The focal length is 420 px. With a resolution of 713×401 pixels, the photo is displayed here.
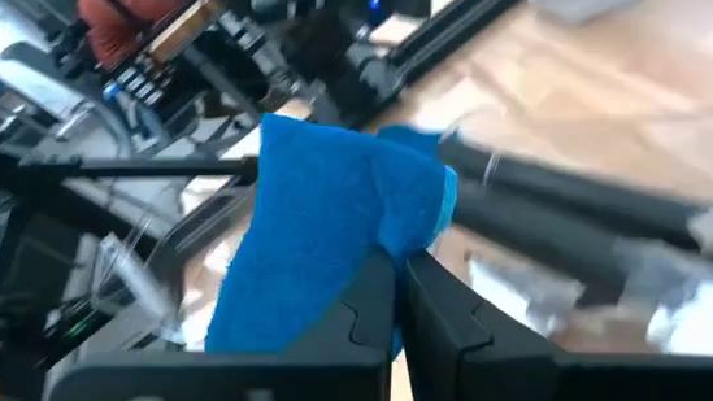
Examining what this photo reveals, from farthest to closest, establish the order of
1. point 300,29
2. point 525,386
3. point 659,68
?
point 300,29
point 659,68
point 525,386

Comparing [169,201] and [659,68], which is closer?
[659,68]

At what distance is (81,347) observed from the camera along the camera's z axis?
0.658 meters

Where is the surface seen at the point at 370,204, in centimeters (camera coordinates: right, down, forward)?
(0.4, 0.1, 11.8)

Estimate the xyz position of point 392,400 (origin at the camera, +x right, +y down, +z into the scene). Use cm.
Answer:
(2.9, 15.8, 33.3)

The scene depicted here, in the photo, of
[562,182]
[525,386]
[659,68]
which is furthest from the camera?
[659,68]

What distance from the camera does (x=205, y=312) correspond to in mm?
529

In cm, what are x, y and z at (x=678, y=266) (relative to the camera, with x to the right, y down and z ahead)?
(14.0, 2.9, 18.1)

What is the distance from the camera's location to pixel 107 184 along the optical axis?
55.0 centimetres

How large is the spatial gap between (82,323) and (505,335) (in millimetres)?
762

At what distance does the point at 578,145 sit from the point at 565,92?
0.071 metres

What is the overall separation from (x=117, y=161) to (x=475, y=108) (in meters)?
0.427

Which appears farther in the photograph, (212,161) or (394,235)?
(212,161)

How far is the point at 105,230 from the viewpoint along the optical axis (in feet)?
1.809

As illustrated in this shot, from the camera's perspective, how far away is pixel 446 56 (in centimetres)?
55.0

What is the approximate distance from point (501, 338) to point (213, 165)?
52.6 centimetres

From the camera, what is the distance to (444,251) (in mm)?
386

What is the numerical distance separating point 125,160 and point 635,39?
1.873 ft

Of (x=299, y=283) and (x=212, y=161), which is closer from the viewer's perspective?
(x=299, y=283)

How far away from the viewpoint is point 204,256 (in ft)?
1.977

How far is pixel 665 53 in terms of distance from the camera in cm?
37.4

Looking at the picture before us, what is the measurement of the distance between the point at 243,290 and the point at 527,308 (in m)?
0.199

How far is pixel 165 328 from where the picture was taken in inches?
21.22
